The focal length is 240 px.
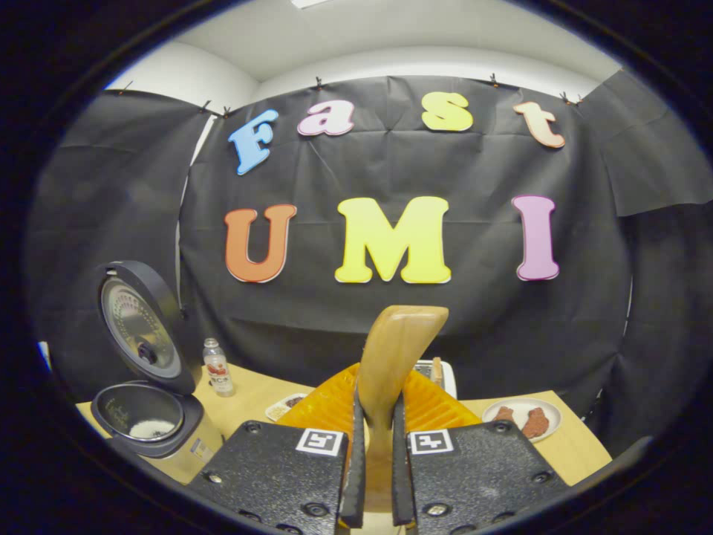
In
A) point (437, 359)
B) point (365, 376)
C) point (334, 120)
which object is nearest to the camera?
point (365, 376)

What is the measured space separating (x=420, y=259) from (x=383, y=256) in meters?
0.11

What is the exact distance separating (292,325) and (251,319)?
0.550ft

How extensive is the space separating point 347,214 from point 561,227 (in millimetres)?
710

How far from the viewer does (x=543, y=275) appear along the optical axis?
0.56m

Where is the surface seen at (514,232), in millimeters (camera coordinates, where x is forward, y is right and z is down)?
(596, 470, -121)

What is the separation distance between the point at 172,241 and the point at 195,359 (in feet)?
2.67

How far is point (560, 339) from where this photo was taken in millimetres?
550

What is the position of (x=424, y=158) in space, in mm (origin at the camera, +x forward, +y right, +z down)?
(691, 217, -410)

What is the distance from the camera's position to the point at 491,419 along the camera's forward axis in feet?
1.23

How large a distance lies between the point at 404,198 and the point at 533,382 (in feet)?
2.83

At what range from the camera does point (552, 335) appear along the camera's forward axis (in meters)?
0.56

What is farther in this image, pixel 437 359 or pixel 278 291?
pixel 278 291

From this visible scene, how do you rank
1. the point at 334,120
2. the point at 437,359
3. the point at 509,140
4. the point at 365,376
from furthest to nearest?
1. the point at 334,120
2. the point at 509,140
3. the point at 437,359
4. the point at 365,376

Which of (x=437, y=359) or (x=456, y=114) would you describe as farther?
(x=456, y=114)

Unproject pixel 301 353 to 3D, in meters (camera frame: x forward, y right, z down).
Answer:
(0.740, -0.190, 0.324)

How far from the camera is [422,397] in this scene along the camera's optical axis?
0.10 m

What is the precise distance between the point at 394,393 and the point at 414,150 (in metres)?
0.81

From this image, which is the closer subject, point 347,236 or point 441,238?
point 441,238

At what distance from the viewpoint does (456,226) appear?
26.10 inches

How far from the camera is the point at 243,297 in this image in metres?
0.79

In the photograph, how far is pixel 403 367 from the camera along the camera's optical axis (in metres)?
0.09

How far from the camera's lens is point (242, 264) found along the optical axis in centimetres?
80.0
